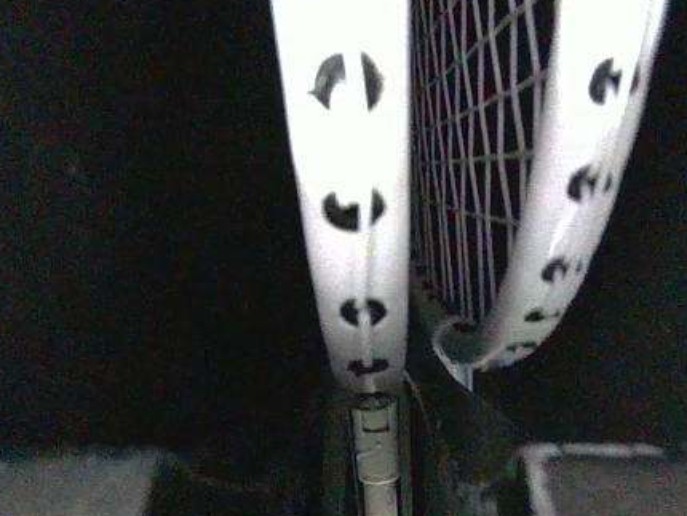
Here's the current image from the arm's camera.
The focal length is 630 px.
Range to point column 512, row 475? 3.3 cm
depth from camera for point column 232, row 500 4.2 cm
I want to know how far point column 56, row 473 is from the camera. 3.4 cm
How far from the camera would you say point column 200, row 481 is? 3.9 cm
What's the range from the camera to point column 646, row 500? 3.1 cm
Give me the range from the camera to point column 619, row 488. 3.1 cm
